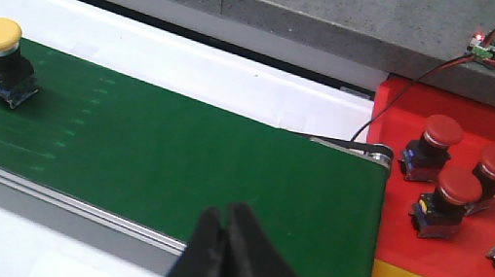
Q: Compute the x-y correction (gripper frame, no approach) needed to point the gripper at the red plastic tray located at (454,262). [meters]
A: right by 0.219, down by 0.227
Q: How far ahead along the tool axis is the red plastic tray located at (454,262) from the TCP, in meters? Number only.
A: 0.289
